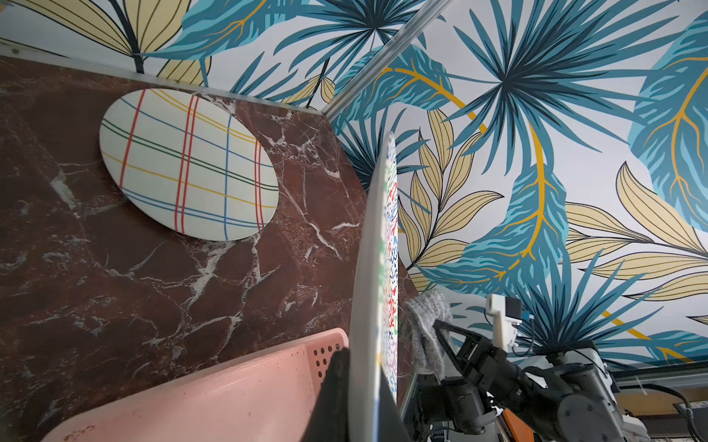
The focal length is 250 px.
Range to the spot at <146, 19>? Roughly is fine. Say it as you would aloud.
Fourteen inches.
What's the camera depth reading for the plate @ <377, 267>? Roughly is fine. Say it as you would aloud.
Three inches.
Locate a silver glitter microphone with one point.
Not in the image.
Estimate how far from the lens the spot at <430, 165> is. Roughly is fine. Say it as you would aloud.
Twenty-nine inches.
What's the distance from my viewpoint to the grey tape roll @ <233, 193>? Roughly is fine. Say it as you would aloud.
No grey tape roll in this image.
